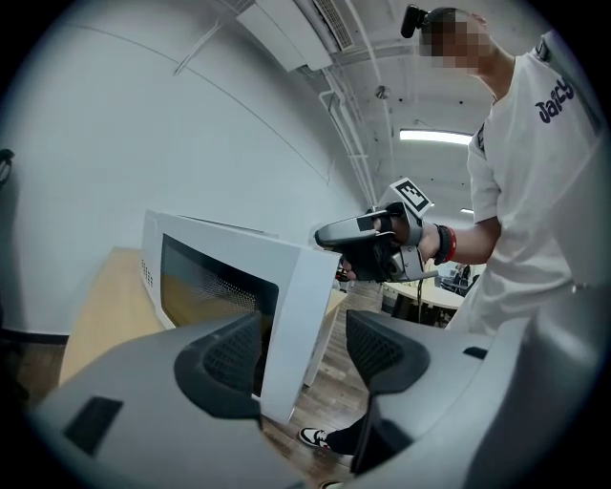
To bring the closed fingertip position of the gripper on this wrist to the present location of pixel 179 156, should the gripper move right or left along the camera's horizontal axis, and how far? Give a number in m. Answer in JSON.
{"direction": "left", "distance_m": 0.965}

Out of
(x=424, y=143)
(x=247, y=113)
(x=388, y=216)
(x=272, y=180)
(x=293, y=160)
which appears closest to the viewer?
(x=388, y=216)

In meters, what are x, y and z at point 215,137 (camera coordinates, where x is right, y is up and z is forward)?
(-0.788, 0.930, 0.991)

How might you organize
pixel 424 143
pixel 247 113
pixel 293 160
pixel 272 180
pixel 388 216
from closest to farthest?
pixel 388 216, pixel 247 113, pixel 272 180, pixel 293 160, pixel 424 143

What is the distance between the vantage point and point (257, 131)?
1322 millimetres

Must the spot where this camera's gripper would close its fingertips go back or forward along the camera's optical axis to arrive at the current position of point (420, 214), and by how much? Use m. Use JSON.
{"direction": "forward", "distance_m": 0.065}

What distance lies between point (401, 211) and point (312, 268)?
0.615 feet

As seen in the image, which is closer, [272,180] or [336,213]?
[272,180]

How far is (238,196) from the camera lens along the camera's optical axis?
4.413ft

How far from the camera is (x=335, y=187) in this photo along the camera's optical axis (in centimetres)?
326.2

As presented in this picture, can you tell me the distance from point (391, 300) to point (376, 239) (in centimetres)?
293.9

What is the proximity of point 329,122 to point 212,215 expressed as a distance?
300.8 cm

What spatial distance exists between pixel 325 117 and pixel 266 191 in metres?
2.190

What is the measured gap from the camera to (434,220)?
4865 millimetres

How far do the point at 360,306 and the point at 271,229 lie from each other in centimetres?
218.1

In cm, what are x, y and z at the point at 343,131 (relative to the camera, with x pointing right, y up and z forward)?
(67.1, 191.7, 209.8)

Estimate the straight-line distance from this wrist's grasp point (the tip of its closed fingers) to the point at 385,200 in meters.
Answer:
0.207

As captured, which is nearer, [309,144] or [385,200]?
[385,200]

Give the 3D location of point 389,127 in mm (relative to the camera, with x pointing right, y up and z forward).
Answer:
(1499, 2032, 1944)

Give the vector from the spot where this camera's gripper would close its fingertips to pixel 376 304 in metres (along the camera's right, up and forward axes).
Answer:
(1.549, -1.292, 2.677)

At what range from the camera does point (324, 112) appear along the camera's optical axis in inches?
90.08

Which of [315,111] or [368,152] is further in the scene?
[368,152]

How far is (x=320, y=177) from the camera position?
260.0 cm

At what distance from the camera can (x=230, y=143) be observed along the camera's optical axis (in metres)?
1.130

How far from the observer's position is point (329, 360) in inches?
48.72

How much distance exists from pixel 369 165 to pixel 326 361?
424.8 centimetres

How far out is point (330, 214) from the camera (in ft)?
10.785
